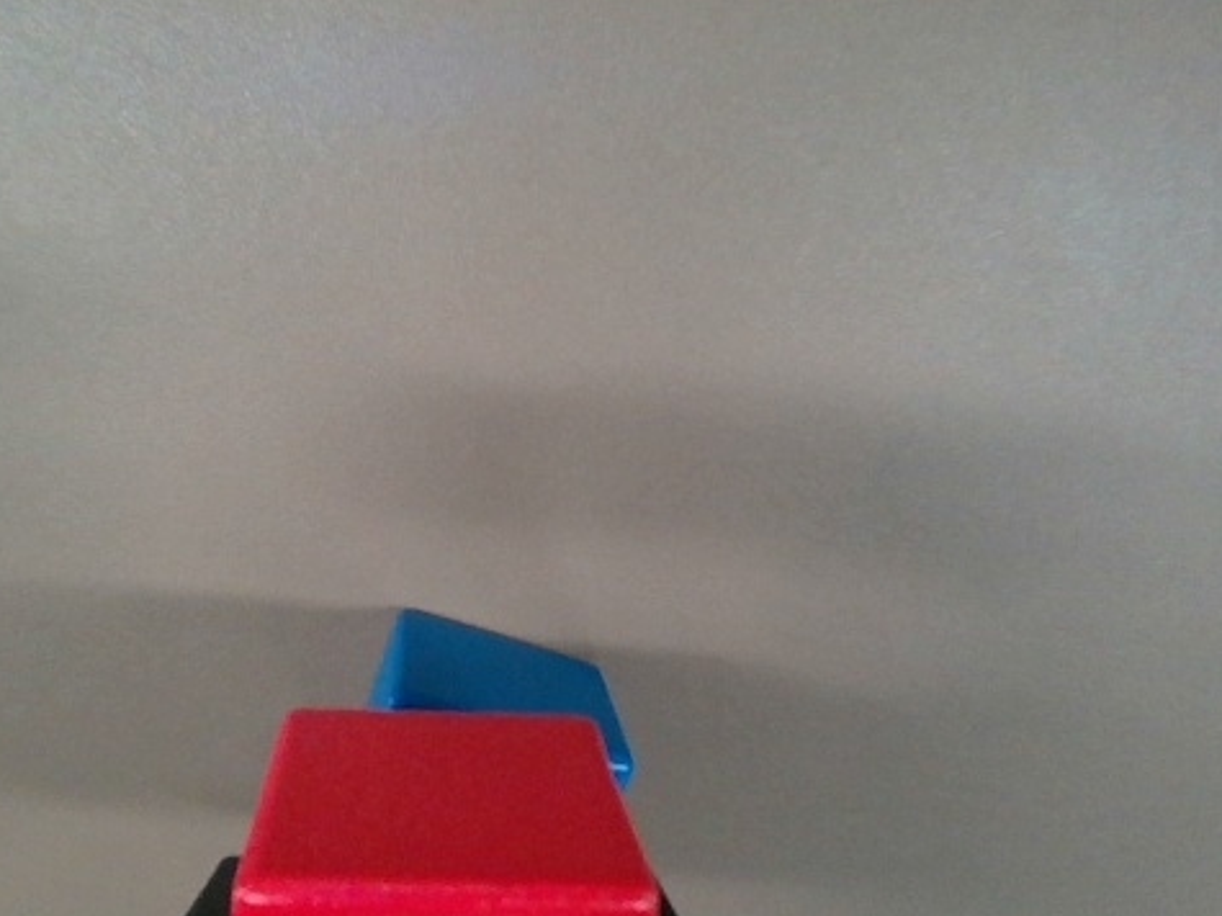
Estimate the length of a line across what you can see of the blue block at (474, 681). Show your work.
Real size ≈ 5.2 cm
Edge pixels: (384, 653), (621, 729)
Size in the image = √((621 - 384)² + (729 - 653)²) = 249 px
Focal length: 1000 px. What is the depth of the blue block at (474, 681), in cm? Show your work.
Depth = focal length · real size / size in the image = 1000 · 5.2 / 249 = 20.9 cm
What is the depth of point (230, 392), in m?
0.21
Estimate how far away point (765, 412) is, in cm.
21.7
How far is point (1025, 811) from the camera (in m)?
0.25
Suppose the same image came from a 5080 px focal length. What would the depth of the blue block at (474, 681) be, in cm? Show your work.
Depth = focal length · real size / size in the image = 5080 · 5.2 / 249 = 106.1 cm
